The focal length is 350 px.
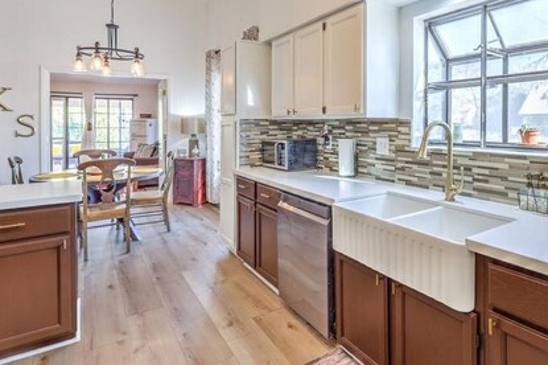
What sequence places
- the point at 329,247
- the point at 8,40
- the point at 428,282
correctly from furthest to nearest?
the point at 8,40 → the point at 329,247 → the point at 428,282

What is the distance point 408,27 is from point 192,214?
423 centimetres

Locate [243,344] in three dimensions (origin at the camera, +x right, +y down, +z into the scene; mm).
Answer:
(-156, 969, 2323)

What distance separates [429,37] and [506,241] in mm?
1603

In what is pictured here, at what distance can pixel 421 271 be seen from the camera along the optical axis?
4.77ft

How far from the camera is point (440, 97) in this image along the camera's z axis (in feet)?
7.34

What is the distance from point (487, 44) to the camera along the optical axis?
188 centimetres

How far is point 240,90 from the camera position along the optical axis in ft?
11.3

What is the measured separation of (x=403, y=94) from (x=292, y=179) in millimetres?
1053

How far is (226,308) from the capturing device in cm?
275

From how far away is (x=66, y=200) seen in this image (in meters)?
2.27

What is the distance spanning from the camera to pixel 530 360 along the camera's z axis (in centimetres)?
112

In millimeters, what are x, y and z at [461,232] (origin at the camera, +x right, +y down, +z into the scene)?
(996, 261, 1758)

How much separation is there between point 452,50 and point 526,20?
50 cm

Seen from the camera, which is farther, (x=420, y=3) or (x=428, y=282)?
(x=420, y=3)

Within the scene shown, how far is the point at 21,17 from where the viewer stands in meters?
5.39

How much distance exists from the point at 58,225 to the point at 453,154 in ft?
7.67

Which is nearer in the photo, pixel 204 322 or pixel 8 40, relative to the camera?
pixel 204 322

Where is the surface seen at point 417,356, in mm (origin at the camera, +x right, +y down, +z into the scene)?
(657, 772, 1584)

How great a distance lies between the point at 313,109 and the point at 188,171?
151 inches

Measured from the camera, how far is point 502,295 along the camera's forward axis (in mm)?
1164

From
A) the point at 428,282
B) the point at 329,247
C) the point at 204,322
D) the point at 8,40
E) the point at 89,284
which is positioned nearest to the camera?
the point at 428,282

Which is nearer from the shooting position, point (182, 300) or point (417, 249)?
point (417, 249)
